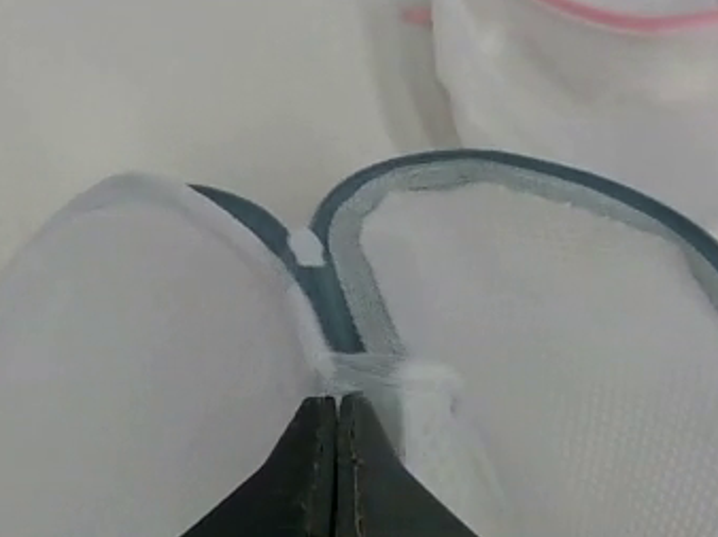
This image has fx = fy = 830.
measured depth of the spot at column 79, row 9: 0.426 metres.
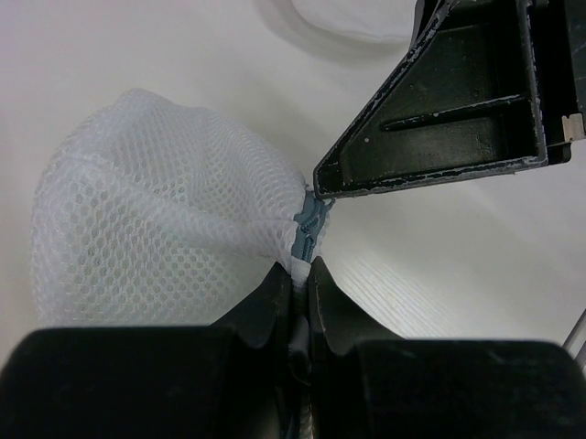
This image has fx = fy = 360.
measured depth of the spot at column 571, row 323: 0.325 metres.
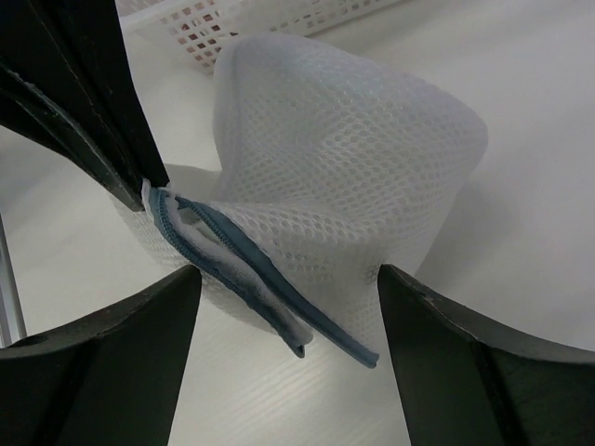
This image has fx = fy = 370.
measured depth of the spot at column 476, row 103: 0.276 metres.
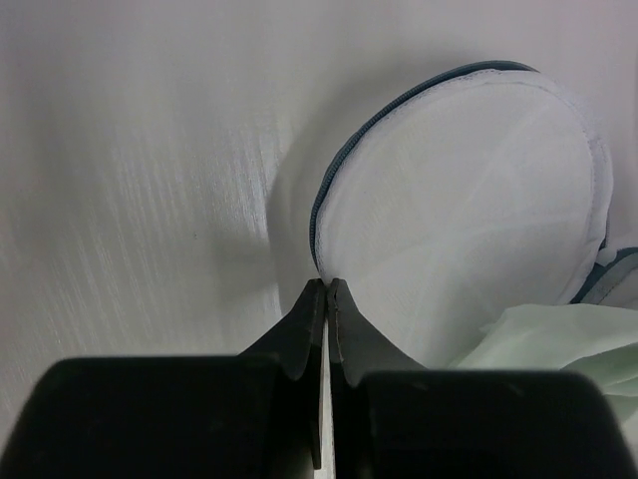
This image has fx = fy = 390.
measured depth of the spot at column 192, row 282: 0.140 metres.
